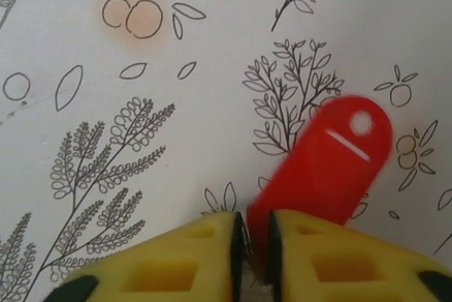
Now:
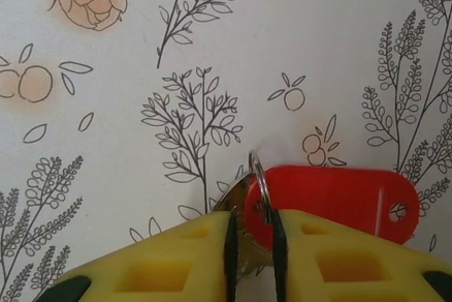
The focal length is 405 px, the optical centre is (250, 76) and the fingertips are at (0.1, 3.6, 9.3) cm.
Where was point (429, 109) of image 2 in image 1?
out of view
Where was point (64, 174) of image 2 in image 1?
[153, 119]
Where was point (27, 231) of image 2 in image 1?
[104, 167]
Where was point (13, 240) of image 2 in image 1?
[89, 173]
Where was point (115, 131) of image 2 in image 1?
[213, 87]
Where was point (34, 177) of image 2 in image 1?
[122, 115]
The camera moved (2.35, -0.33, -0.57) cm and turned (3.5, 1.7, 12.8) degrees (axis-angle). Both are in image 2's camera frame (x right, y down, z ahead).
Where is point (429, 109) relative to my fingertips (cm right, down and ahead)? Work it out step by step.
Match in image 1: out of view, so can't triangulate
Estimated depth ≈ 11.2 cm
Right of the camera = (x − centre x) × depth / focal length = (429 − 250) × 11.2 / 405 = 5.0 cm
Down from the camera = (y − centre y) × depth / focal length = (109 − 76) × 11.2 / 405 = 0.9 cm
Offset = (right, down, depth) − fingertips = (5.0, 0.9, 11.2) − (0.1, 3.6, 9.3) = (4.9, -2.7, 1.9) cm
If I closed now, would that point be between the fingertips? no
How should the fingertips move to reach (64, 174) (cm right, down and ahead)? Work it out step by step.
Match in image 1: (153, 119)
Lens distortion: small
Corrected for the turn = (153, 119) rotated by (-3.5, -1.7, -12.8) degrees = (154, 167)
Disparity in x = 154 − 64 = 90 px
Pixels from centre = 154 − 250 = -96 px
Depth = (focal length × move right − pixels from centre × move ahead) / disparity = (405 × 2.35 − (-96) × (-0.57)) / 90 = (951.75 − 54.72) / 90 = 897.03 / 90 = 10.0 cm
Right of the camera = (x − centre x) × depth / focal length = (64 − 250) × 10.0 / 405 = -4.6 cm
Down from the camera = (y − centre y) × depth / focal length = (174 − 76) × 10.0 / 405 = 2.4 cm
Offset = (right, down, depth) − fingertips = (-4.6, 2.4, 10.0) − (0.1, 3.6, 9.3) = (-4.7, -1.2, 0.7) cm
If I closed now, would that point be between the fingertips? maybe
